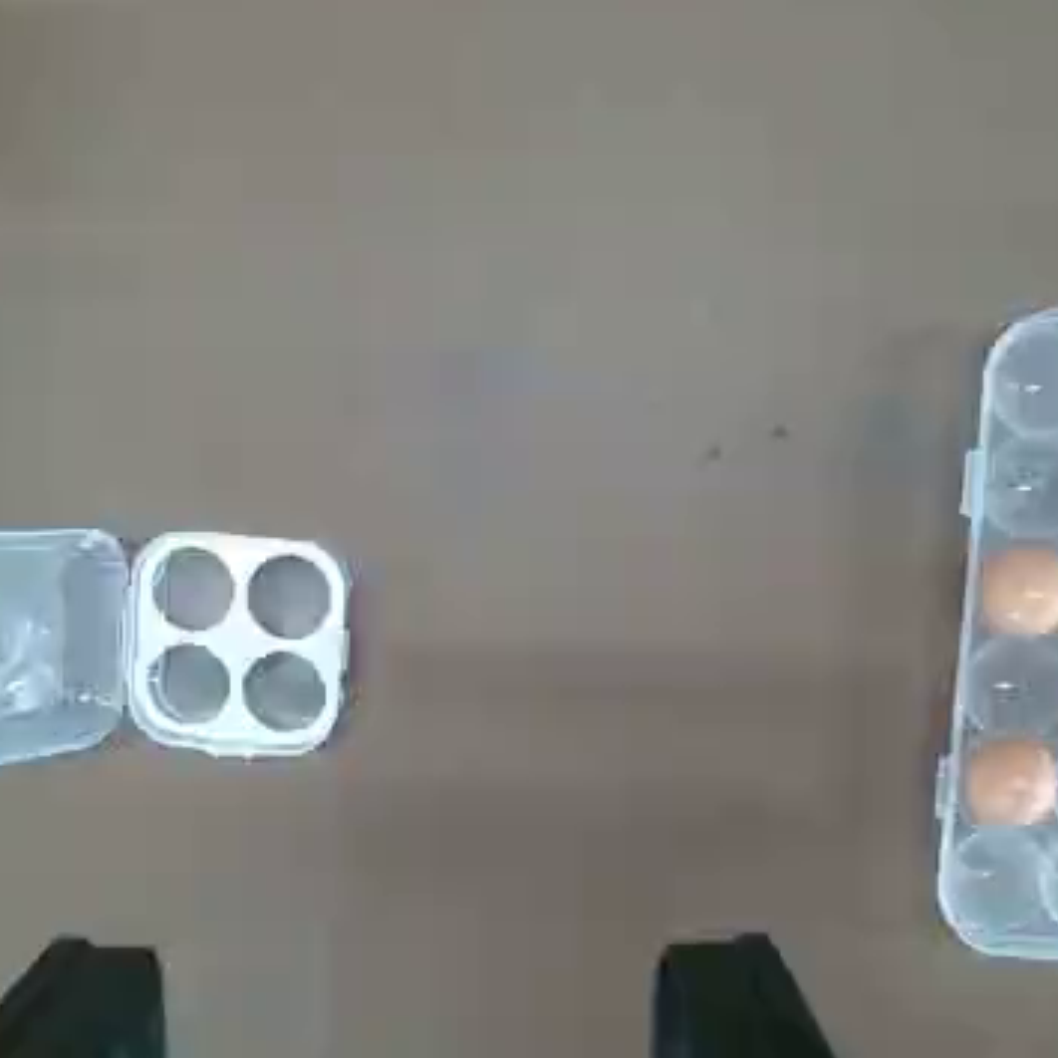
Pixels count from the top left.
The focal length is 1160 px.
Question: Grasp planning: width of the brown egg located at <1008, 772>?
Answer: 0.039 metres

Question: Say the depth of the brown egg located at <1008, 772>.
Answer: 0.535 metres

